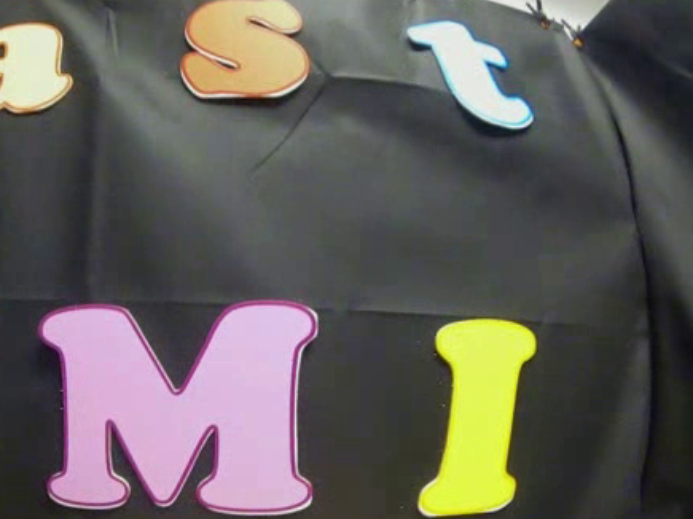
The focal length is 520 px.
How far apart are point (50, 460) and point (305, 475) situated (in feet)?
1.141

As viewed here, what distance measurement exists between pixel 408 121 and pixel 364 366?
470 millimetres

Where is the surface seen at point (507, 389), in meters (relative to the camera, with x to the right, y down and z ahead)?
(0.258, 0.200, 0.738)

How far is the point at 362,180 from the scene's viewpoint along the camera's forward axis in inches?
30.57

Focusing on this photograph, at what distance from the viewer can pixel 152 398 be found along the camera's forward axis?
1.918 ft

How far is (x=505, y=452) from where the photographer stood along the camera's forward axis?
721 millimetres

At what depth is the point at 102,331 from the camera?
0.590 meters

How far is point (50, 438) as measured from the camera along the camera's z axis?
1.764 feet

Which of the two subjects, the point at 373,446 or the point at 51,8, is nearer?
the point at 373,446

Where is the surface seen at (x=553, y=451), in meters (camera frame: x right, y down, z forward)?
(0.375, 0.317, 0.756)

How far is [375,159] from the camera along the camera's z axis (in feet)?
2.620

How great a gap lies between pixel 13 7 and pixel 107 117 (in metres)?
0.384

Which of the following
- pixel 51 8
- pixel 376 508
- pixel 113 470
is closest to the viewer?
pixel 113 470

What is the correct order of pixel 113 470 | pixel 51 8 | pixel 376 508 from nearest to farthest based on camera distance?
1. pixel 113 470
2. pixel 376 508
3. pixel 51 8

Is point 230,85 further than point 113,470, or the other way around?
point 230,85

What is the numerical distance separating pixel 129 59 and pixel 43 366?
615 millimetres

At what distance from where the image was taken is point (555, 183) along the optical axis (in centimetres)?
90.6

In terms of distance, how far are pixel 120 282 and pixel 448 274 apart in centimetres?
46.9

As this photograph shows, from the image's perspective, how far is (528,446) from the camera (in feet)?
2.424

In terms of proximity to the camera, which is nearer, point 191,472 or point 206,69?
point 191,472

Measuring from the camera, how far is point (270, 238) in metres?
0.698

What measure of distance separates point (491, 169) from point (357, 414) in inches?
20.48

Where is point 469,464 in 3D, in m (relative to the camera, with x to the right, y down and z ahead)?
(0.205, 0.319, 0.697)
